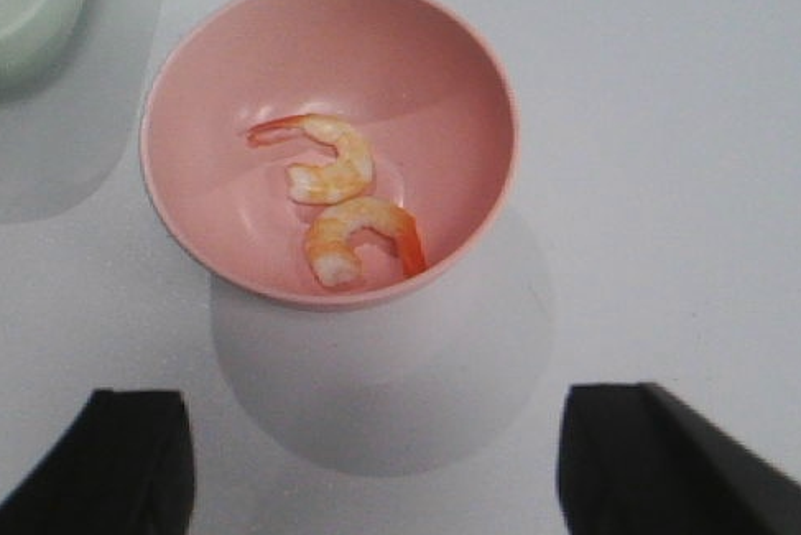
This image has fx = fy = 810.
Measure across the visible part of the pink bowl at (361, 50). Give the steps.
True span ≈ 13.3 cm
Edges: (155, 82), (504, 198)
Span in pixels = √((504 - 155)² + (198 - 82)²) = 368 px
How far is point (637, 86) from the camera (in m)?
0.36
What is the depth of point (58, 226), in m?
0.34
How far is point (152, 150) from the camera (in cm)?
28.6
